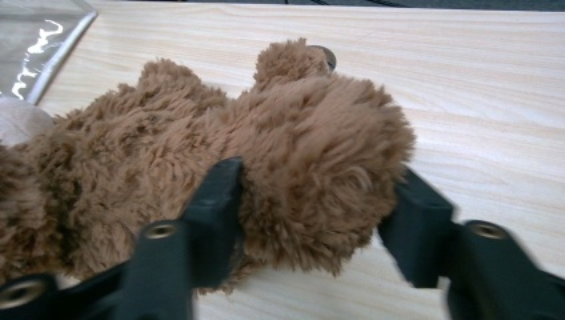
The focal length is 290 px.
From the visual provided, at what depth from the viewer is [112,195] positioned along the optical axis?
137 mm

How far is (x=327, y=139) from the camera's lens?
0.084 m

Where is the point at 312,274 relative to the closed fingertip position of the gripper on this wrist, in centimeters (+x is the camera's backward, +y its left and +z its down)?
(-8.8, -1.2, 7.3)

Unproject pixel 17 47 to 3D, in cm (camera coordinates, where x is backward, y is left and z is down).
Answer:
(-39.9, 36.6, -15.6)

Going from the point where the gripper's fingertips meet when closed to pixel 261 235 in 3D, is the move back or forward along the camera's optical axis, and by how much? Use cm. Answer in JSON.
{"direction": "back", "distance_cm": 2.1}

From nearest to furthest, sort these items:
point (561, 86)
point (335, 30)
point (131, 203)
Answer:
point (131, 203)
point (561, 86)
point (335, 30)

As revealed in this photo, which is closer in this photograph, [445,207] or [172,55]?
[445,207]

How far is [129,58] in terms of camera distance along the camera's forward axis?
1.123ft

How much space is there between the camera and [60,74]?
356 mm

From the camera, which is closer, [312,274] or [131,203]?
[131,203]

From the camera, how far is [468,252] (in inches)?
2.48

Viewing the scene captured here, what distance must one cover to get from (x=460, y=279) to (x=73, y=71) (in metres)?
0.433

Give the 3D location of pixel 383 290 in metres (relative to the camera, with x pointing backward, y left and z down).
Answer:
(-0.188, -0.066, 0.085)

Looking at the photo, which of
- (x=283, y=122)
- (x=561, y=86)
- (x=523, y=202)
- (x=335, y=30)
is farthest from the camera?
(x=335, y=30)

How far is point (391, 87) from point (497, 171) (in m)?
0.105

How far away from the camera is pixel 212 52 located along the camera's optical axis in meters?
0.318

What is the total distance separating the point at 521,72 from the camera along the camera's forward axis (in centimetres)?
23.6

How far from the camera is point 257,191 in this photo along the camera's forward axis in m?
0.091

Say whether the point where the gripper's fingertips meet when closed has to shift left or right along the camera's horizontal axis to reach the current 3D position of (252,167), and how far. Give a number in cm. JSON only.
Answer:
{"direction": "left", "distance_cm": 1.8}

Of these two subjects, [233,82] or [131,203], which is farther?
[233,82]

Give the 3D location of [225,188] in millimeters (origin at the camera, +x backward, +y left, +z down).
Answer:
(-80, 15, 8)

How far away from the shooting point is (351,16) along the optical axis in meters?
0.302

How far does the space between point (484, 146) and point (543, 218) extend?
0.193ft

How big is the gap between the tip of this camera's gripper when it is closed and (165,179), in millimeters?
61

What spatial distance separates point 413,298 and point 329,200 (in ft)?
0.468

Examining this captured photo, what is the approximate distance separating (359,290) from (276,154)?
0.474ft

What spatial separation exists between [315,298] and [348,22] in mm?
262
